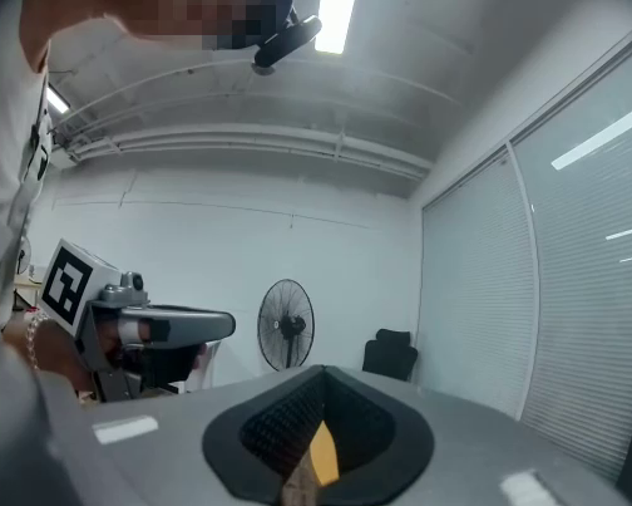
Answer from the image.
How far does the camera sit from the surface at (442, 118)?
Roughly 148.5 cm.
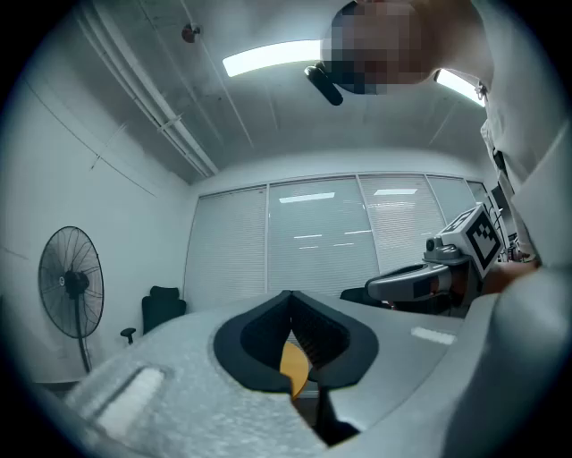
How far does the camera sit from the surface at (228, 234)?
Roughly 148.6 cm.
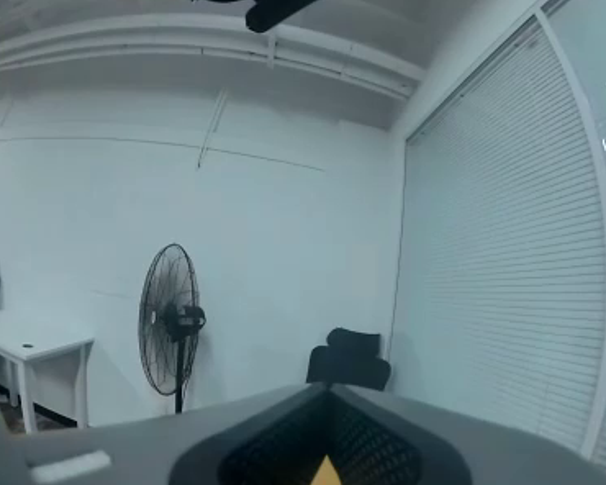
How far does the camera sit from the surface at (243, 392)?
Roughly 140.7 cm.
